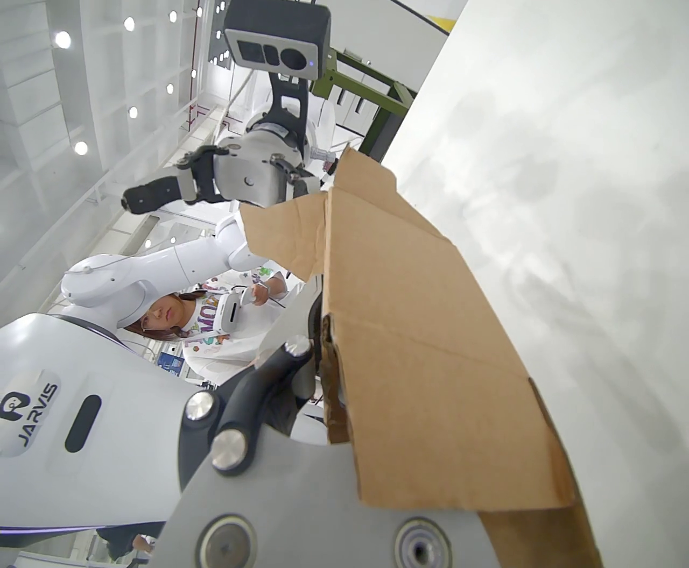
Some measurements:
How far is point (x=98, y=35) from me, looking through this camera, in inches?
about 131.3 in

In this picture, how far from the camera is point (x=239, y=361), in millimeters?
about 942 mm

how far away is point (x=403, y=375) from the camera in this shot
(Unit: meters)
about 0.065 m

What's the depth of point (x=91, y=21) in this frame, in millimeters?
about 3128 mm

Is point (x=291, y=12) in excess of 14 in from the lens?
no

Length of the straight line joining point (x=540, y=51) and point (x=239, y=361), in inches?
about 42.1 in

